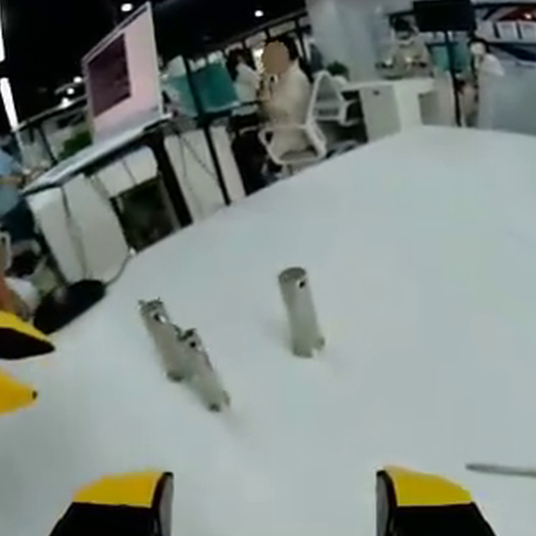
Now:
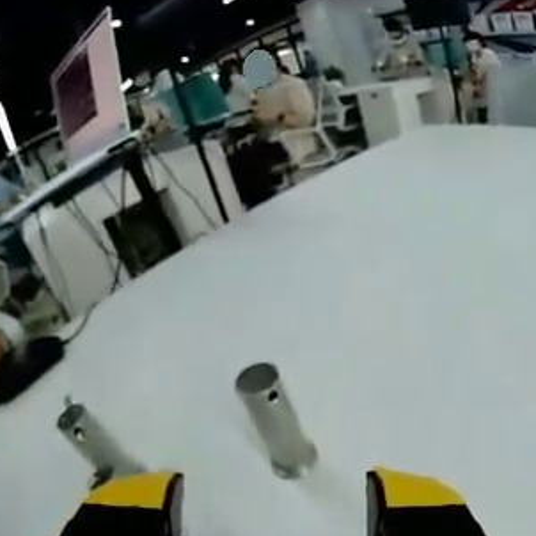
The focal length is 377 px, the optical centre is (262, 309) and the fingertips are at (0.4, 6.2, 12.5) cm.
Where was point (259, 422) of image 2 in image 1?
[289, 304]
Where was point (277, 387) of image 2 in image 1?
[305, 280]
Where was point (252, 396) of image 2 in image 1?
[287, 285]
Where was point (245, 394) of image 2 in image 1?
[282, 284]
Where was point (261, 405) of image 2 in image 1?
[293, 291]
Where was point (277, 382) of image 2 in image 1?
[305, 277]
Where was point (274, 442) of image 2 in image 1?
[297, 323]
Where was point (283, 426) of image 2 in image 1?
[305, 311]
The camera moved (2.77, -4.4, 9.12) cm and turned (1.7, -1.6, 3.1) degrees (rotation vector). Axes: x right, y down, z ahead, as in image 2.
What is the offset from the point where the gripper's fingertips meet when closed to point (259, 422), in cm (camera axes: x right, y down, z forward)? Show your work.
Same point in image 1: (289, 304)
Lens distortion: small
Corrected for the turn = (289, 304) rotated by (-1.7, 1.6, -3.1) degrees = (300, 313)
Parallax in y = 313 - 422 = -109 px
Pixels from centre = 313 - 309 = 4 px
Depth = (focal length * move down - pixels from centre * move ahead) / parallax = (377 * (-4.4) - 4 * 9.12) / (-109) = (-1658.8 - 36.48) / (-109) = -1695.28 / (-109) = 15.6 cm
Right of the camera = (x - centre x) * depth / focal length = (259 - 262) * 15.6 / 377 = -0.1 cm
Down from the camera = (y - centre y) * depth / focal length = (422 - 309) * 15.6 / 377 = 4.7 cm
Offset = (right, down, depth) - fingertips = (-0.1, 4.7, 15.6) - (0.4, 6.2, 12.5) = (-0.5, -1.5, 3.1) cm
Would the fingertips close on that exact spot? no
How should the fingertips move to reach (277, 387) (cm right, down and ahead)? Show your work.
Same point in image 1: (305, 280)
Lens distortion: small
Corrected for the turn = (305, 280) rotated by (-1.7, 1.6, -3.1) degrees = (314, 289)
Parallax in y = 289 - 387 = -98 px
Pixels from centre = 289 - 309 = -20 px
Depth = (focal length * move down - pixels from centre * move ahead) / parallax = (377 * (-4.4) - (-20) * 9.12) / (-98) = (-1658.8 - (-182.4)) / (-98) = -1476.4 / (-98) = 15.1 cm
Right of the camera = (x - centre x) * depth / focal length = (277 - 262) * 15.1 / 377 = 0.6 cm
Down from the camera = (y - centre y) * depth / focal length = (387 - 309) * 15.1 / 377 = 3.1 cm
Offset = (right, down, depth) - fingertips = (0.6, 3.1, 15.1) - (0.4, 6.2, 12.5) = (0.2, -3.1, 2.6) cm
Would the fingertips close on that exact spot? no
